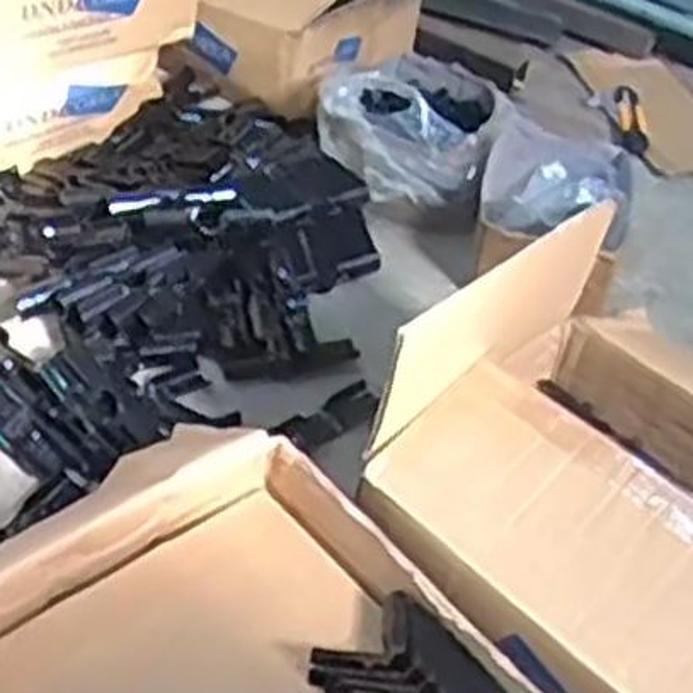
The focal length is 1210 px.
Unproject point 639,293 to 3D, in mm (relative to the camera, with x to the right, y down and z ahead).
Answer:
(321, -58, 1331)

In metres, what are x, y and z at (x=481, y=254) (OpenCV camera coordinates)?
(0.140, -0.096, 1.254)

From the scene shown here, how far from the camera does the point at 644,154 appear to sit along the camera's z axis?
1.499m

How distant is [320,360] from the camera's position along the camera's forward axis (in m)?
1.156

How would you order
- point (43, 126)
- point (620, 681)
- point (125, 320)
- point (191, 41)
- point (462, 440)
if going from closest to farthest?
point (620, 681), point (462, 440), point (125, 320), point (43, 126), point (191, 41)

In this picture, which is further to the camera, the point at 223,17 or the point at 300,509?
the point at 223,17

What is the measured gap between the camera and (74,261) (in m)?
1.164

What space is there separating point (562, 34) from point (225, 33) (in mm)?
551

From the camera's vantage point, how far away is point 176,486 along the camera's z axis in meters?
0.877

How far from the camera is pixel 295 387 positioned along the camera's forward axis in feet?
3.730

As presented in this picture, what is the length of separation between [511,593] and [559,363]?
303mm

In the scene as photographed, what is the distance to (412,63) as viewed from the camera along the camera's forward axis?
4.728ft

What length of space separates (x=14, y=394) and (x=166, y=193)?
26.8 centimetres

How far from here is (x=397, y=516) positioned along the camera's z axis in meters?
0.890

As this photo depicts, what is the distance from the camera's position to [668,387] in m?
1.039

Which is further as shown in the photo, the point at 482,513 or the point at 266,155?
the point at 266,155

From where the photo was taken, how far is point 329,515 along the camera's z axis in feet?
2.981

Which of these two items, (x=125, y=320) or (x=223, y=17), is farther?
(x=223, y=17)

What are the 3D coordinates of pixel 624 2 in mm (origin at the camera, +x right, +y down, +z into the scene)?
(409, -506, 1749)

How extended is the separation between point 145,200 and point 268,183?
143mm

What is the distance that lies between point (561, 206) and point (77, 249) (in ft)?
1.566

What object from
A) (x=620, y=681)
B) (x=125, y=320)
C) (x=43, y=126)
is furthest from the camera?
(x=43, y=126)

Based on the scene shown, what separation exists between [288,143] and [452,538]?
0.604m
